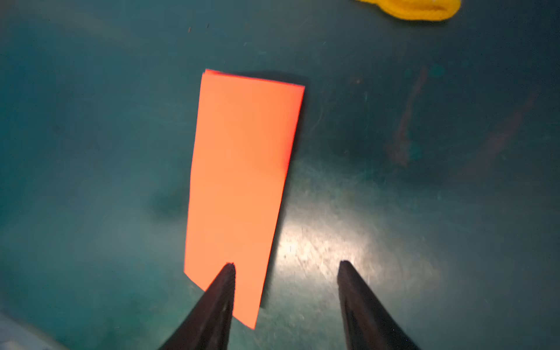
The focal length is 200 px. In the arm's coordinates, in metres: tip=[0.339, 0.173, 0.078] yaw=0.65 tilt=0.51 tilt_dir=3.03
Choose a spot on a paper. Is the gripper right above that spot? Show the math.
Paper: at (248, 108)
Going straight down, the gripper lands at: (311, 221)
Gap right in the picture ≈ -0.053 m
Gap up in the picture ≈ 0.084 m
Picture right, in the arm's axes = (cos(yaw), sin(yaw)) = (cos(0.65), sin(0.65)) = (0.796, 0.605)
Picture up, in the arm's axes = (-sin(yaw), cos(yaw)) = (-0.605, 0.796)
Move = gap right × picture right + gap up × picture up = -0.053 × (0.796, 0.605) + 0.084 × (-0.605, 0.796) = (-0.093, 0.035) m
Goal = tip + move = (0.339, 0.173) + (-0.093, 0.035) = (0.246, 0.208) m
Length of the move = √((-0.093)² + 0.035²) = 0.099 m
Lined up (within 0.02 m)? 0.099 ≥ 0.02, so no
